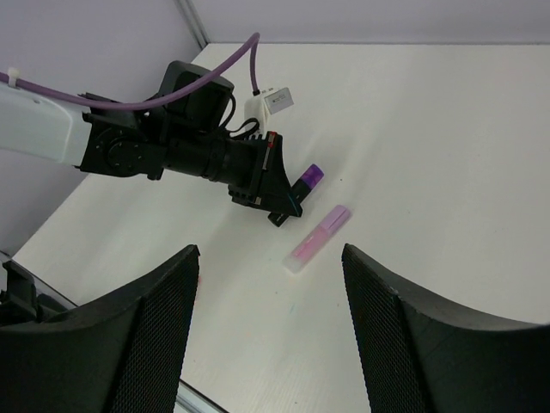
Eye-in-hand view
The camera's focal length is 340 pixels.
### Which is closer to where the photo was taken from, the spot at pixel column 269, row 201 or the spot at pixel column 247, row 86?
the spot at pixel column 269, row 201

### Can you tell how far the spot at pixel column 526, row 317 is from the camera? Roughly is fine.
34 centimeters

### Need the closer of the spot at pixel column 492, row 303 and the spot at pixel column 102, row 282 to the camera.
the spot at pixel column 492, row 303

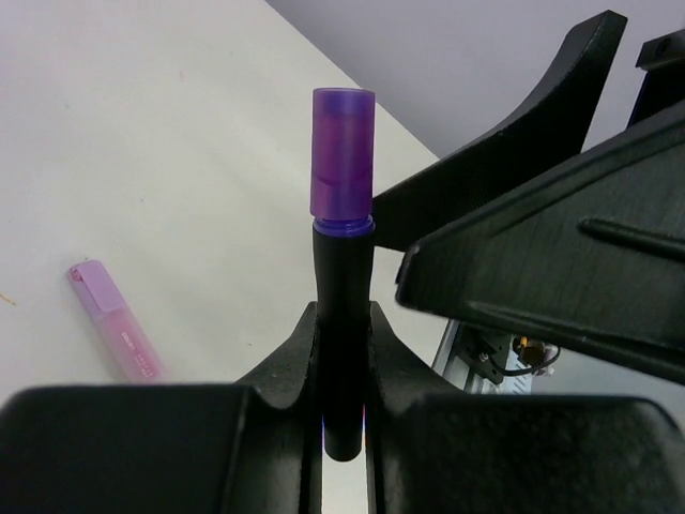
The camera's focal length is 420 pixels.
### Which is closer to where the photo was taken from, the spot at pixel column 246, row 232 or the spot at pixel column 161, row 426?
the spot at pixel column 161, row 426

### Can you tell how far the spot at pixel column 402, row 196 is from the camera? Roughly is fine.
15 centimeters

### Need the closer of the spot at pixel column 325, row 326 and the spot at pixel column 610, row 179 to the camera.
the spot at pixel column 610, row 179

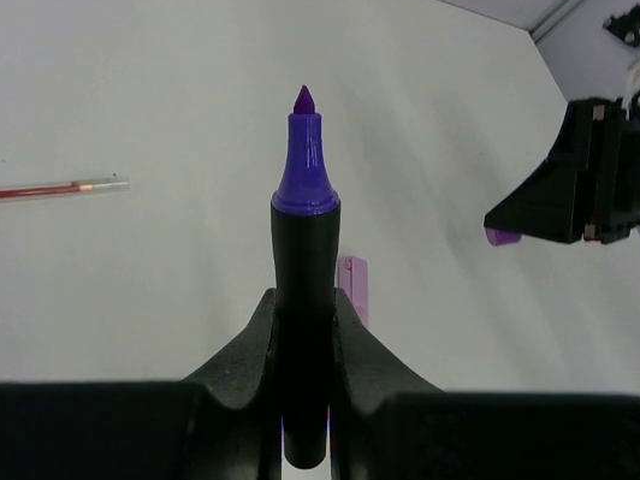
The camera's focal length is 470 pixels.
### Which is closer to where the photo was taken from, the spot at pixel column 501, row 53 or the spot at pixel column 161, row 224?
the spot at pixel column 161, row 224

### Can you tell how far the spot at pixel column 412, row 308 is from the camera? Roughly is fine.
41 centimeters

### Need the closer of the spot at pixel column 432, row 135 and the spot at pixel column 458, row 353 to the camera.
the spot at pixel column 458, row 353

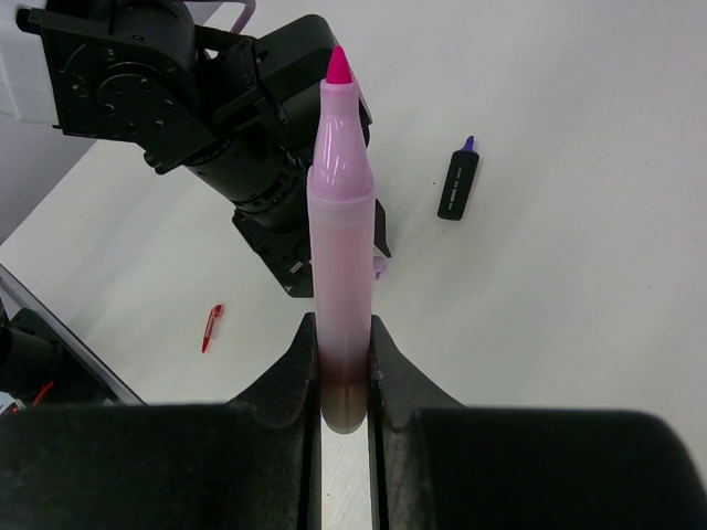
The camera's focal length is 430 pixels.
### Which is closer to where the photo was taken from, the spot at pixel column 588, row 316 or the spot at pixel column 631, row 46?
the spot at pixel column 588, row 316

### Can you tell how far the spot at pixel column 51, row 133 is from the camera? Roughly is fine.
68 centimeters

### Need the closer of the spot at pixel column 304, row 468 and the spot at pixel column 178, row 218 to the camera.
the spot at pixel column 304, row 468

